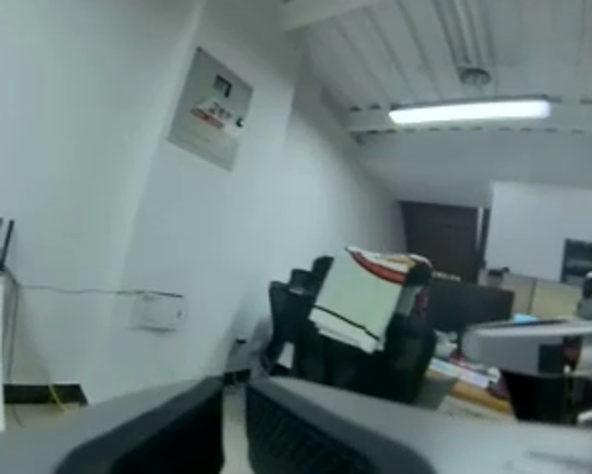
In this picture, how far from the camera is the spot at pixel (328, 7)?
1584 mm, roughly.

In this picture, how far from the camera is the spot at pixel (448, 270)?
4854 mm, roughly.

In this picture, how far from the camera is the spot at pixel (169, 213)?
1375 mm, roughly.

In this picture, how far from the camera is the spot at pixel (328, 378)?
1157 mm, roughly.

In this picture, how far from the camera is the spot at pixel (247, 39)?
1600 mm, roughly.

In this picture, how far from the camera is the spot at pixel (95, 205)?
1225 mm, roughly.

